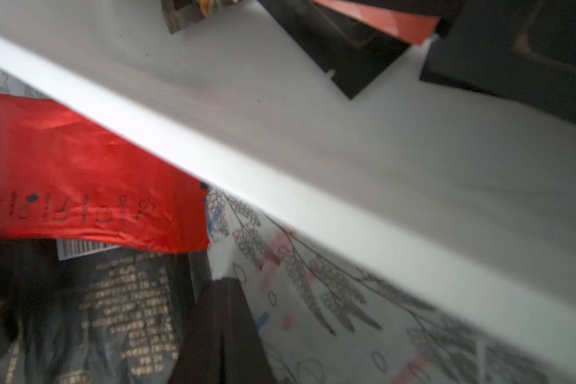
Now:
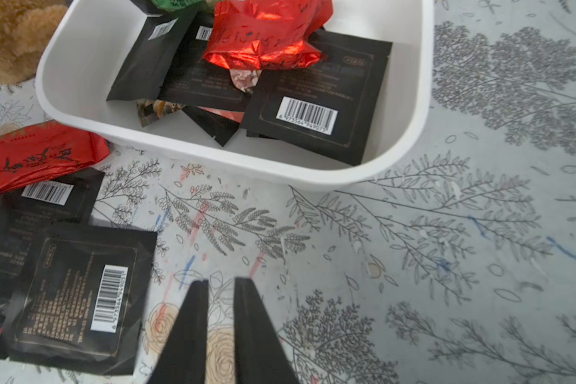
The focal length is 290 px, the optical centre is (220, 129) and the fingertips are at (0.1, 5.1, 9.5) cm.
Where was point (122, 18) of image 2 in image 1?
out of view
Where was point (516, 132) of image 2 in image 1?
out of view
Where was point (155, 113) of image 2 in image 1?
[197, 4]
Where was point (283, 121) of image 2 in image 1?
out of view
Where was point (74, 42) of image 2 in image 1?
out of view
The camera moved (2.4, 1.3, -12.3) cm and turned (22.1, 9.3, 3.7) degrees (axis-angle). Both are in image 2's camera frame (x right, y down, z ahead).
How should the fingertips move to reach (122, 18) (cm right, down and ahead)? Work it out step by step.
In image 1: out of view, so can't triangulate
Depth ≈ 26.9 cm
Right of the camera ≈ -9.1 cm
Down from the camera ≈ -9.6 cm
From the fingertips = (right, down, depth) - fingertips = (-9.1, -9.6, 26.9) - (0.1, 5.1, 9.5) = (-9.2, -14.7, 17.4) cm
Between the fingers? no
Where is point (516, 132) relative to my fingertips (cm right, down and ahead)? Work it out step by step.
In image 1: out of view, so can't triangulate
Depth ≈ 18.2 cm
Right of the camera = (x - centre x) × depth / focal length = (516 - 220) × 18.2 / 290 = 18.6 cm
Down from the camera = (y - centre y) × depth / focal length = (132 - 129) × 18.2 / 290 = 0.2 cm
From the fingertips = (right, down, depth) - fingertips = (18.6, 0.2, 18.2) - (0.1, 5.1, 9.5) = (18.5, -4.9, 8.7) cm
Between the fingers? no
